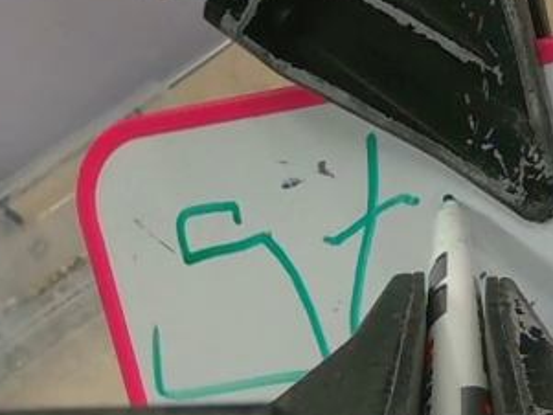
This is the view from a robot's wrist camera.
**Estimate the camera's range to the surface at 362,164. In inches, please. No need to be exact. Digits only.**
8

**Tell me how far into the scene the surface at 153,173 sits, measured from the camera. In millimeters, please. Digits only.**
223

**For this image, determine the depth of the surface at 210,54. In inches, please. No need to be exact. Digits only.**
27

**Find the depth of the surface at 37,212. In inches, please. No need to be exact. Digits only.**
24

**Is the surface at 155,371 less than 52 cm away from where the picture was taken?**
yes

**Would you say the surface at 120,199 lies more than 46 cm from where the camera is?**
no

